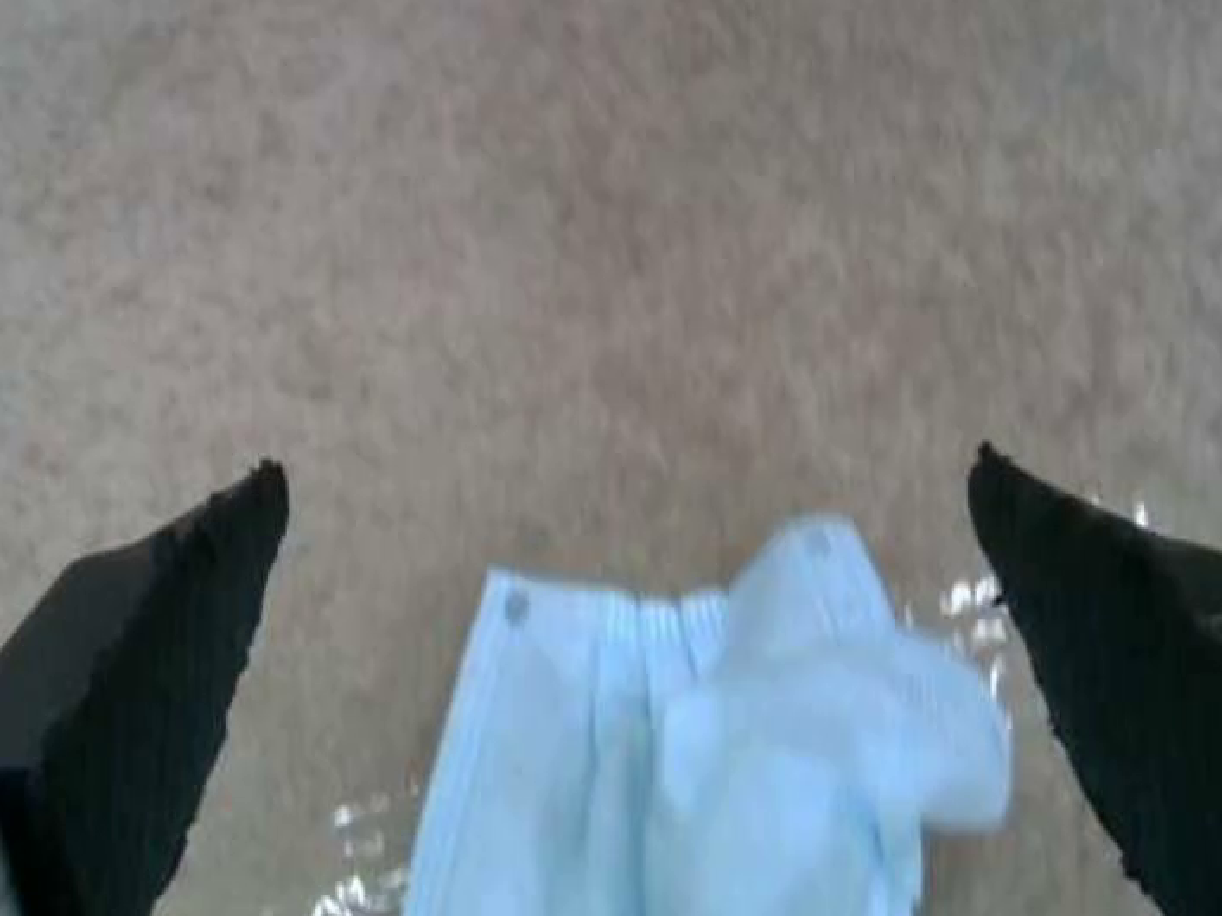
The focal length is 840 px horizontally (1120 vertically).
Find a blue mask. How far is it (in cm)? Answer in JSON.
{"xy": [681, 799], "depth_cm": 14.0}
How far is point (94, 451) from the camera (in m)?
0.228
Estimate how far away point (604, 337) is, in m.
0.233
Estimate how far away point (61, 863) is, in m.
0.072
